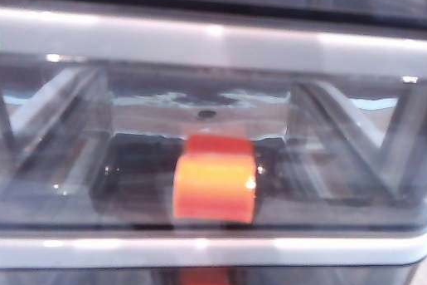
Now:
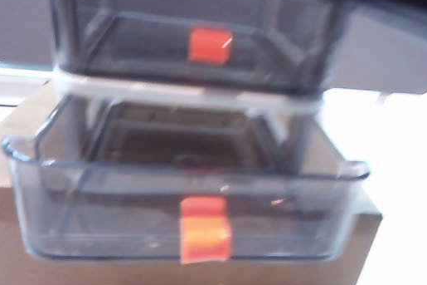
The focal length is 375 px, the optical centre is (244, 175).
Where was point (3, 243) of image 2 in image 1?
out of view
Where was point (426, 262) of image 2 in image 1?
out of view
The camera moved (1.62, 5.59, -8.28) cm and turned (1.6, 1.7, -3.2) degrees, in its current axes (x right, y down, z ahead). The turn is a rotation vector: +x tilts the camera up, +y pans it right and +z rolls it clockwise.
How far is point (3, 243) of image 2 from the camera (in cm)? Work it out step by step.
Match in image 1: out of view, so can't triangulate
Depth: about 19.7 cm
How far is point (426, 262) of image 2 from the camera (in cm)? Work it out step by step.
Match in image 1: out of view, so can't triangulate
Depth: about 34.8 cm
